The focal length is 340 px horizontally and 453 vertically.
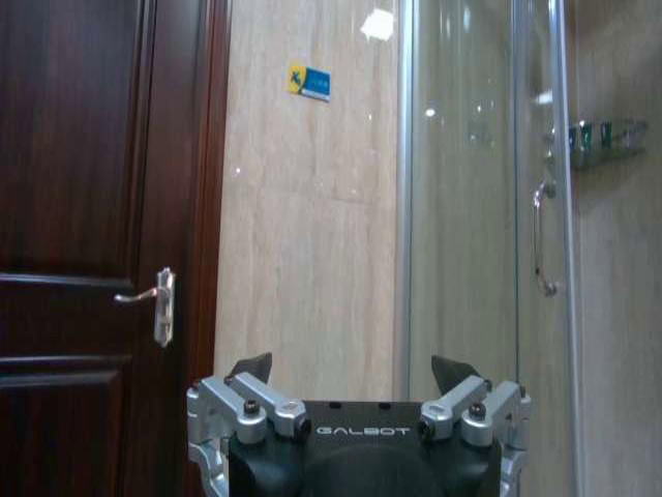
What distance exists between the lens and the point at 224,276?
0.841 meters

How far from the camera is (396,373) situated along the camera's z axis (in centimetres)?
98.4

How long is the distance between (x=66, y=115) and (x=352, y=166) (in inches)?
28.69

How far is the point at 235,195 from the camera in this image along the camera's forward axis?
86.3 centimetres

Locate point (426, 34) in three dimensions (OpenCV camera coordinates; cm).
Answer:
(28.9, -50.9, 104.2)

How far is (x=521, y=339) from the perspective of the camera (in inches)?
25.49

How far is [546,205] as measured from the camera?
63.4cm

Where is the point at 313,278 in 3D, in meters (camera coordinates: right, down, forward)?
(-0.056, 0.052, 0.926)

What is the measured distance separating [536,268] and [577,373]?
15.1 cm

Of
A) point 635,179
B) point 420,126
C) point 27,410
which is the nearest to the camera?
point 27,410

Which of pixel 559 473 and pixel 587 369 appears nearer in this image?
pixel 559 473

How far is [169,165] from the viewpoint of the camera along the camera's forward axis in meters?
0.890

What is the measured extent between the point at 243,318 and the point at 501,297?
60.1cm

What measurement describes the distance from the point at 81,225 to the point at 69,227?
23mm

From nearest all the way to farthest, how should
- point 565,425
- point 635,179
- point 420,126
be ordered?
point 565,425 → point 420,126 → point 635,179

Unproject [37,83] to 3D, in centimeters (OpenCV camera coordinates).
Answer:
(-70.5, -30.2, 79.8)

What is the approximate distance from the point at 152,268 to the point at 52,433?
35.0 cm

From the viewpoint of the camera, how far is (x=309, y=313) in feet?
3.003

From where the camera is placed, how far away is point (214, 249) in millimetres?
818

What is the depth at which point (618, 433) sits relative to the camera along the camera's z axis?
1.197 metres

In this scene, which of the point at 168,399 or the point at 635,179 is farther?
the point at 635,179

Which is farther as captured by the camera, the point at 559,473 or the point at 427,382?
the point at 427,382

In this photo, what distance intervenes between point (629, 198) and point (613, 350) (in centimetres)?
42.5
